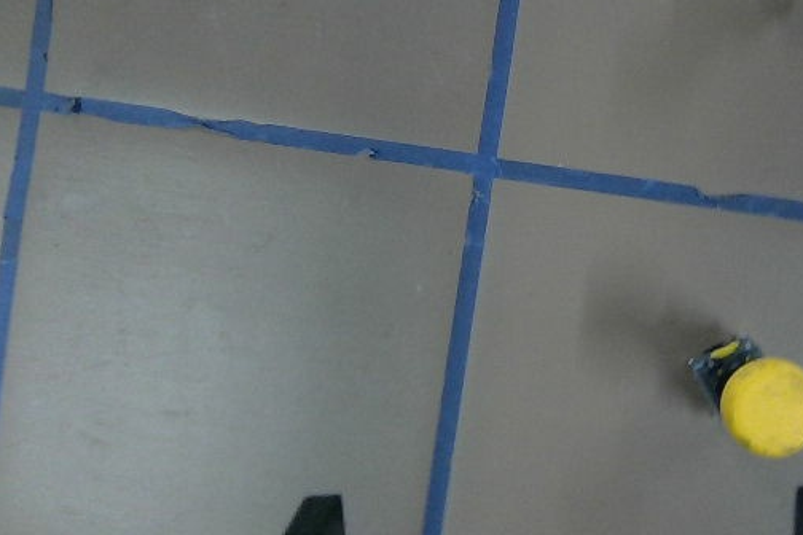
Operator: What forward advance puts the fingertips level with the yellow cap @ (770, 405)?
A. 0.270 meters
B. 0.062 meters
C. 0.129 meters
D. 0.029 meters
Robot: C
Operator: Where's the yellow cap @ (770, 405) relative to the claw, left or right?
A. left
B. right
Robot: B
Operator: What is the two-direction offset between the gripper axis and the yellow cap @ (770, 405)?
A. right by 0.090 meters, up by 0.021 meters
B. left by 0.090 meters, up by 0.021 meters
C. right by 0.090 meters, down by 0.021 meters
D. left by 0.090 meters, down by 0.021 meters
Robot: C
